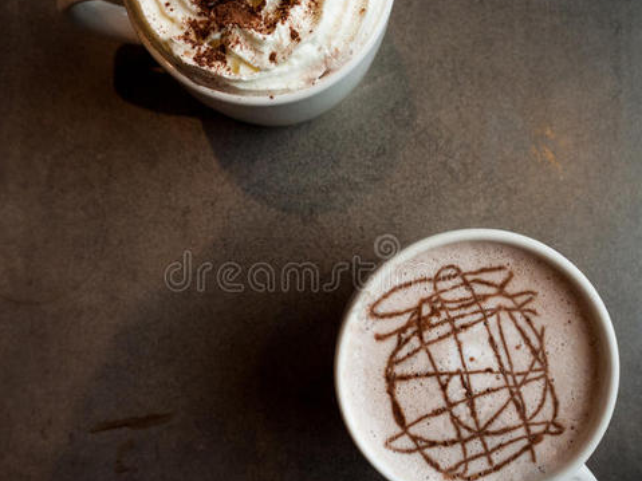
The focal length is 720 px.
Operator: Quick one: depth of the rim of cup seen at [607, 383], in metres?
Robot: Roughly 0.249 m
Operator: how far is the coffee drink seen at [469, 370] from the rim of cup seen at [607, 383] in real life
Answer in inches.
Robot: Roughly 1.9 in
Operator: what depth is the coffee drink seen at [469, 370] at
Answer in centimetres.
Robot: Roughly 25.4 cm
